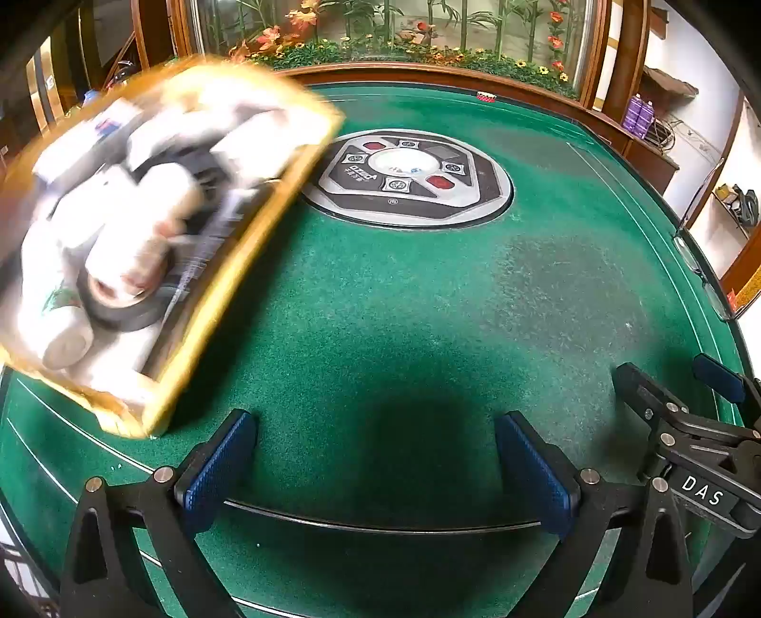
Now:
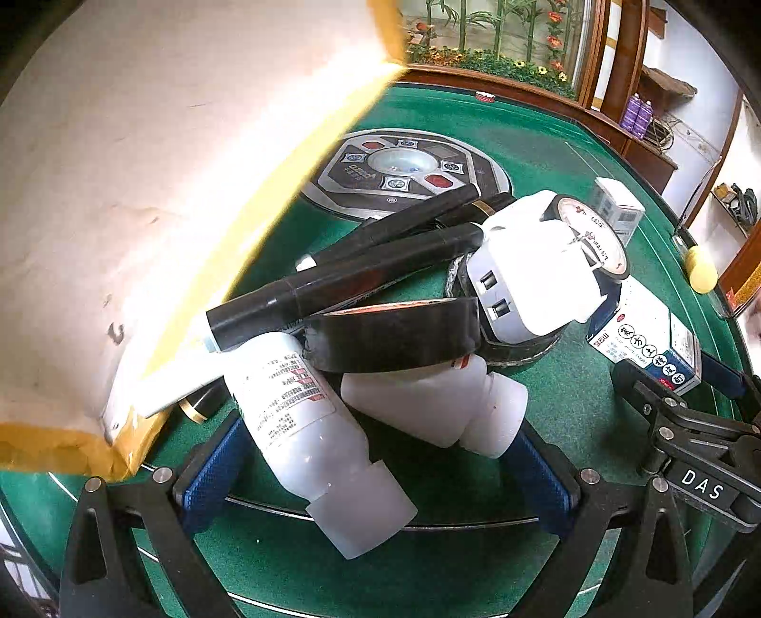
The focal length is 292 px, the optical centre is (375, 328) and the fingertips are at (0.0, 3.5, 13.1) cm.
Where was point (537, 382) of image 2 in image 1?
[538, 386]
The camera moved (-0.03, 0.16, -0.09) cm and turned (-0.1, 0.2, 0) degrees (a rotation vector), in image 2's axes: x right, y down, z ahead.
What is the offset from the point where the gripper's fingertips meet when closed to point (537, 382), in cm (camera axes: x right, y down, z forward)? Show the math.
In image 1: (538, 386)
Lens distortion: too large to triangulate
Estimated depth ≈ 12.0 cm
Right of the camera ≈ 7.5 cm
Down from the camera ≈ 2.5 cm
Offset = (right, down, depth) − fingertips = (7.5, 2.5, 12.0) − (0.0, 3.5, 13.1) = (7.5, -1.0, -1.1) cm
Would the fingertips close on that exact spot? no
